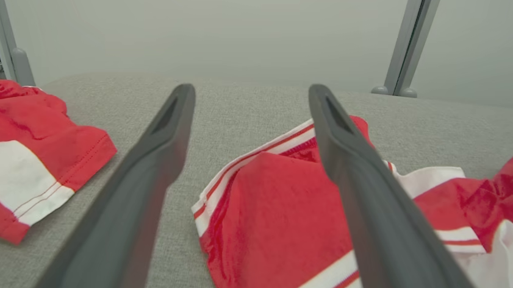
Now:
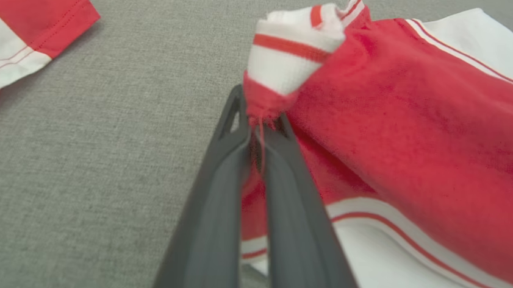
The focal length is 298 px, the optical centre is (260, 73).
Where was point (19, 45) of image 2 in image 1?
[51, 182]
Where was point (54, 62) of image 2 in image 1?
[76, 195]
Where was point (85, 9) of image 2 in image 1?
[106, 145]
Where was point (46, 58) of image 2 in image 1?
[70, 192]
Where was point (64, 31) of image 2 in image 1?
[87, 166]
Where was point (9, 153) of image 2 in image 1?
[34, 283]
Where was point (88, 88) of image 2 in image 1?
hidden
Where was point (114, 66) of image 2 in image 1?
hidden
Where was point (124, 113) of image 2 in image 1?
hidden
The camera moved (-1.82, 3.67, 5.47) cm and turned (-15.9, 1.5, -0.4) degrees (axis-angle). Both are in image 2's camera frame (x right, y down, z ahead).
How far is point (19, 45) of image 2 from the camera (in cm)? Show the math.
In image 1: (51, 182)
Lens distortion: too large to triangulate
Estimated depth ≈ 18.6 cm
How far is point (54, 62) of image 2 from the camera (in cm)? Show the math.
In image 1: (76, 195)
Lens distortion: small
Corrected for the turn = (76, 195) rotated by (15.9, -1.5, 0.4) degrees = (78, 106)
Parallax in y = 106 − 62 = 44 px
Pixels from centre = 106 − 73 = 33 px
Depth = (focal length × move down − pixels from centre × move ahead) ÷ parallax = (298 × 3.67 − 33 × 5.47) ÷ 44 = (1093.66 − 180.51) ÷ 44 = 913.15 ÷ 44 = 20.8 cm
